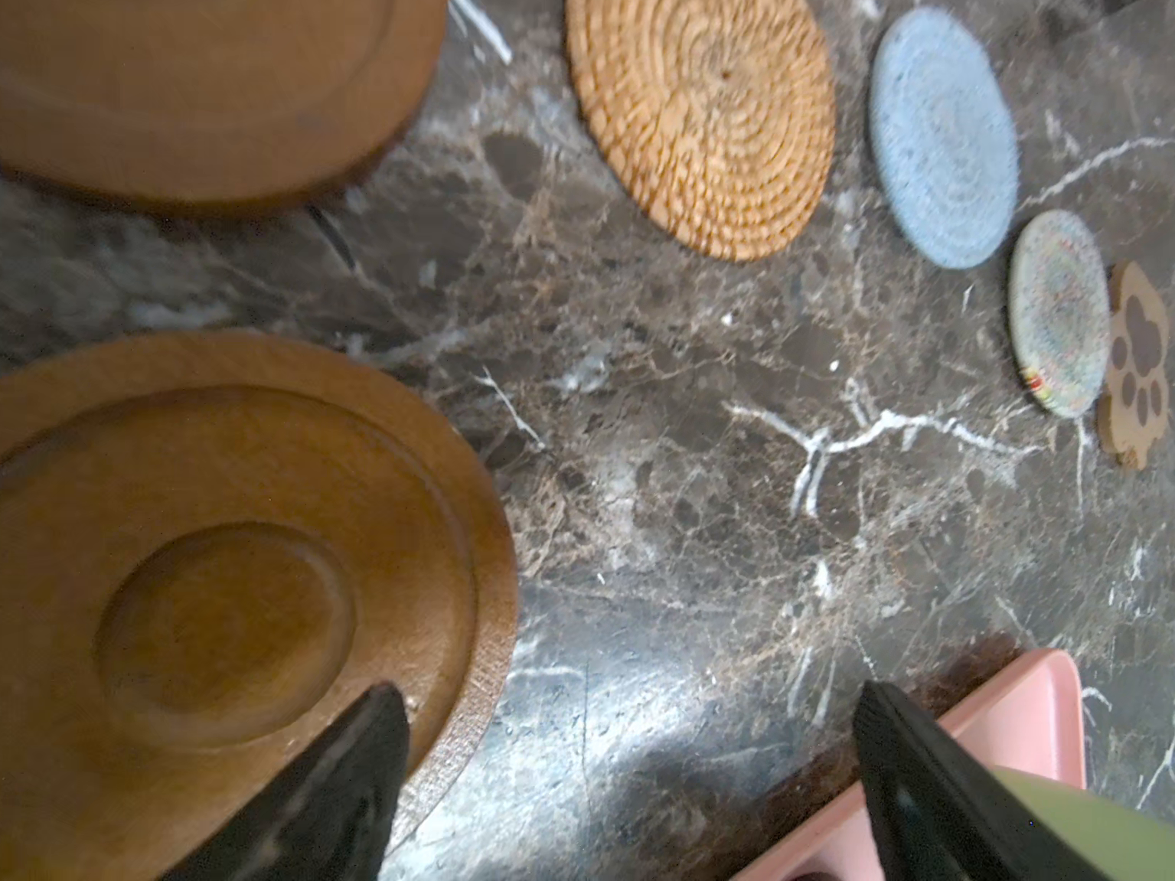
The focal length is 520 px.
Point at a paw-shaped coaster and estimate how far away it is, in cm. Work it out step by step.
Pixel: (1137, 388)
Opposite edges: (1128, 466), (1146, 276)
Apparent size = sqrt((1146 - 1128)**2 + (466 - 276)**2) = 191 px
Real size ~ 12.3 cm
Depth = focal length * real size / apparent size = 520 * 12.3 / 191 = 33.5 cm
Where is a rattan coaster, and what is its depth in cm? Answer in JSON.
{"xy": [697, 50], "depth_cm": 16.1}
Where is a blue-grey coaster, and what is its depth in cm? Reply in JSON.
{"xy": [942, 132], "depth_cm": 22.6}
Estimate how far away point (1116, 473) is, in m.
0.34
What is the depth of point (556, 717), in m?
0.14
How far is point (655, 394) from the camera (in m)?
0.16
